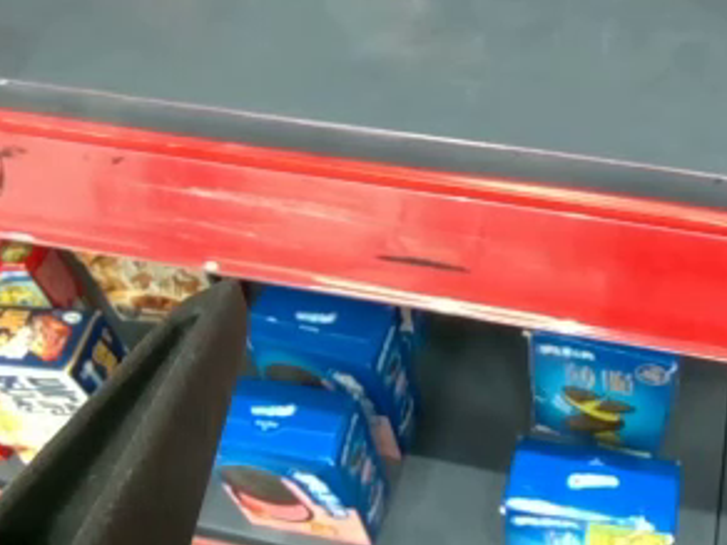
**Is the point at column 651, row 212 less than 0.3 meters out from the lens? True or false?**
True

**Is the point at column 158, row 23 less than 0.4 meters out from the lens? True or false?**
True

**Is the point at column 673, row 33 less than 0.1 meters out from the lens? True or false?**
False

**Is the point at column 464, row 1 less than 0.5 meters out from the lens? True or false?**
True

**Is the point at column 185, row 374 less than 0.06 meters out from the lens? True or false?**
False

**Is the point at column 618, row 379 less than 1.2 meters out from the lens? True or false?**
True

